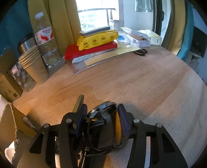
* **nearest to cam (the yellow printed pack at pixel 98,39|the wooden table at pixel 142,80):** The wooden table.
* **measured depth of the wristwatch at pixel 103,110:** 10.4 cm.
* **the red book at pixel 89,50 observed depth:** 23.1 cm.
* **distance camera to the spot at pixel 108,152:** 8.2 cm.
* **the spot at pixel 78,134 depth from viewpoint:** 6.8 cm.
